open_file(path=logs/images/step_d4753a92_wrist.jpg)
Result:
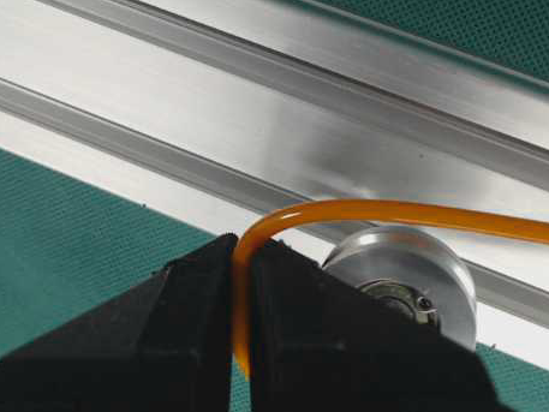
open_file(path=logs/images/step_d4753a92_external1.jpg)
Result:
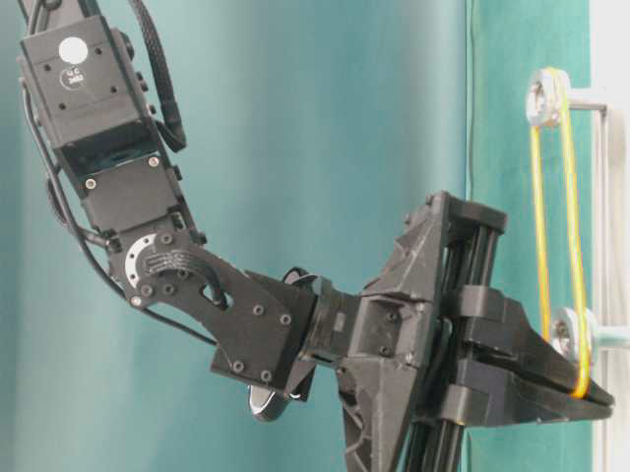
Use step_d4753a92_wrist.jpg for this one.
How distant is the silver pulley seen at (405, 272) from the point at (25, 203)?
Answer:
approx. 12.7 cm
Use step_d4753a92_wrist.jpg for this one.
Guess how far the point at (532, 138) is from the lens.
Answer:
approx. 15.8 cm
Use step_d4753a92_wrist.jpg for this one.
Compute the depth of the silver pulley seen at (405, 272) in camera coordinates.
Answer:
approx. 14.0 cm
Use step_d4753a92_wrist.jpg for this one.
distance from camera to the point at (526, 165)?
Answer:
approx. 16.4 cm
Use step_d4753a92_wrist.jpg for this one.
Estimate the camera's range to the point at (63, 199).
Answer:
approx. 22.0 cm
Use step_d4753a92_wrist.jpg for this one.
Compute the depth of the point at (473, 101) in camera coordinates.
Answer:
approx. 15.8 cm
